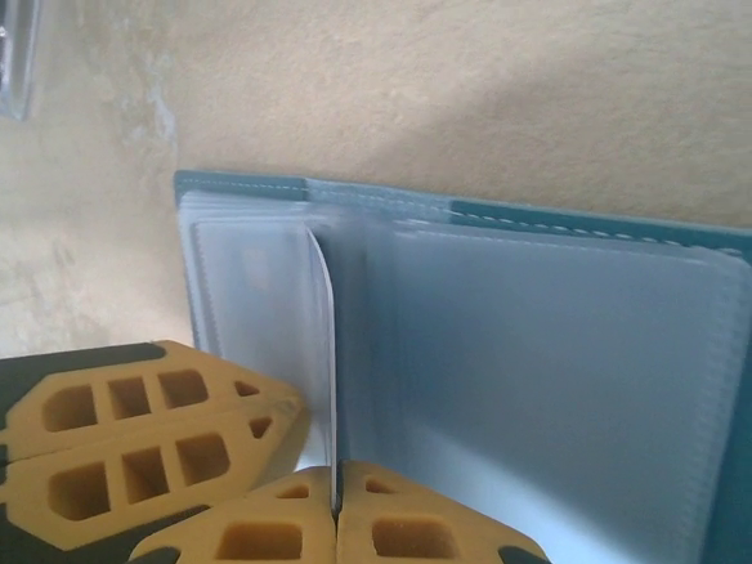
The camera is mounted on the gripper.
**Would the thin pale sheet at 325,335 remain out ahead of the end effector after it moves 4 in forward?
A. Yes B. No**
B

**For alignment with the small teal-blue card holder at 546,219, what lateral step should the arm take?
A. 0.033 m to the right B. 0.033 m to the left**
A

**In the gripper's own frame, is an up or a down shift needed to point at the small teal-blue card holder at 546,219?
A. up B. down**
A

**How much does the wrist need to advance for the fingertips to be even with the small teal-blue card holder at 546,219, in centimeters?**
1.1 cm

